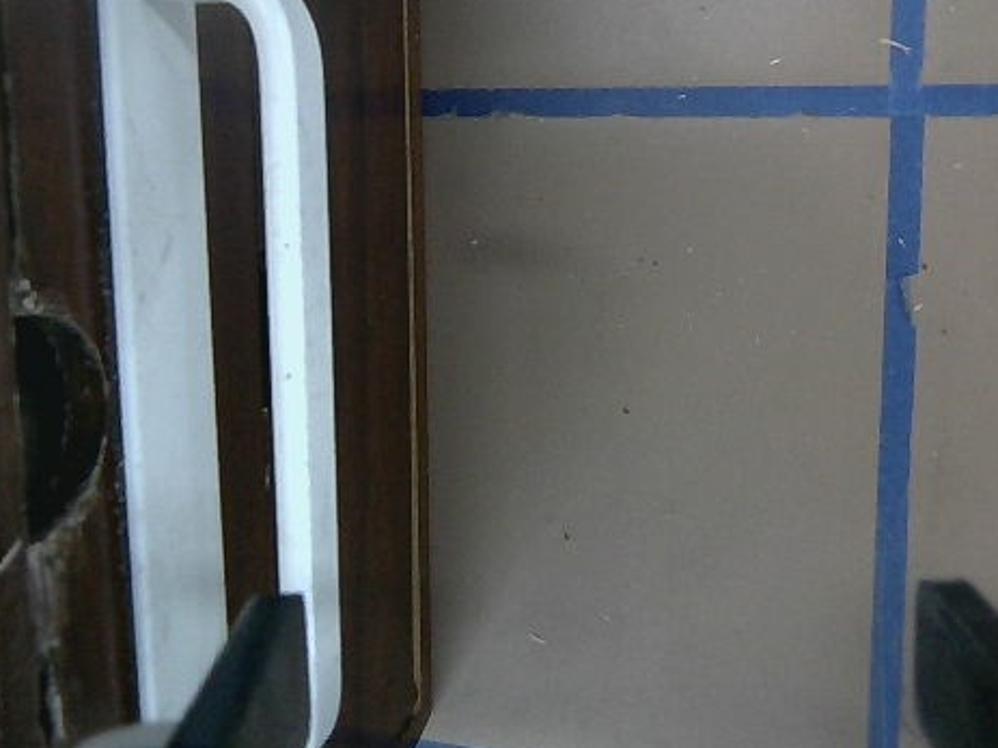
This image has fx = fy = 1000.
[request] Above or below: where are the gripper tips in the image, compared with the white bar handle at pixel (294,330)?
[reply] below
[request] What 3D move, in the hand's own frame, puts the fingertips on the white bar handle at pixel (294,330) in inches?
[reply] 2.2 left, 1.6 up, 1.2 forward
